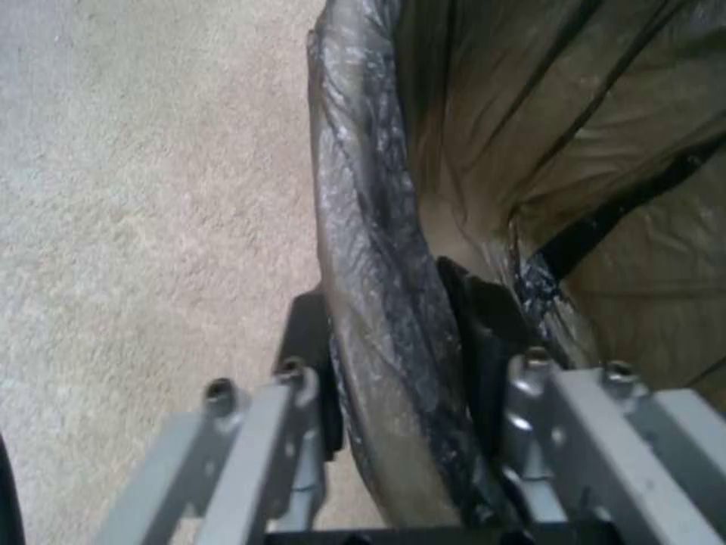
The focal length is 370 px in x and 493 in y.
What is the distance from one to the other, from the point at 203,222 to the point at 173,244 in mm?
28

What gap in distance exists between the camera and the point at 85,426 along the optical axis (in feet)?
0.879

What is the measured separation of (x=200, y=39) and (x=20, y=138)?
17.1 centimetres

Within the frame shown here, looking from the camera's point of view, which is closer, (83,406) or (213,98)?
(83,406)

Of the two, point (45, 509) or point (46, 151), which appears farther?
point (46, 151)

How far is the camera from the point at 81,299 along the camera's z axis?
0.290 m

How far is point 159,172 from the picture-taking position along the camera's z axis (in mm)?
327

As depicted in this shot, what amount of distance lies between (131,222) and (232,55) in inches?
6.29

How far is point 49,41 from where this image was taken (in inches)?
13.95

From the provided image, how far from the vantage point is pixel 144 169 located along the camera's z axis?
1.070 feet

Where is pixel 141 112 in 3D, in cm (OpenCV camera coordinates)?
(-20.4, -11.8, 34.2)

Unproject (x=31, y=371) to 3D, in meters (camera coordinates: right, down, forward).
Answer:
(-0.245, 0.050, 0.273)

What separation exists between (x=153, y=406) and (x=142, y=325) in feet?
0.161

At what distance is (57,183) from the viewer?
0.315 meters

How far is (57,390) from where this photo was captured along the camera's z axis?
271 millimetres

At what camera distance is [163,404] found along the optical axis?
28.0 centimetres

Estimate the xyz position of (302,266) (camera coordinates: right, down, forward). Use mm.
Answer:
(-51, -9, 320)

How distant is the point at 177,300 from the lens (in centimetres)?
29.9

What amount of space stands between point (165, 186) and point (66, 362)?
5.04 inches

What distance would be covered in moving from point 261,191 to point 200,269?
7.4 cm
